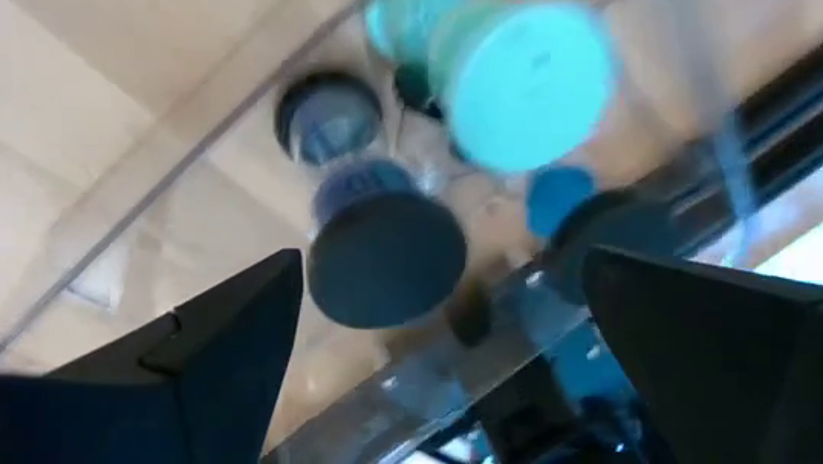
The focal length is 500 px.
In which lateral direction, left or right, does the black cylinder located at [384, 258] sit relative to the gripper?

left

In which lateral direction, left or right, does the mint-green cap located at [522, 81] sit relative to the gripper?

right

How far is the black cylinder located at [384, 258] in front of your fingers, counting only the direction they point? (Unit: centimetres) Just the number.

2.6

How far forward along the gripper's axis does the mint-green cap located at [522, 81] sit relative to the gripper's fingertips? (Unit: centimetres) Just the number.

2.5

Looking at this wrist-camera photo, should the end effector go up or down to be pointed right at the mint-green cap located at [522, 81]?

up

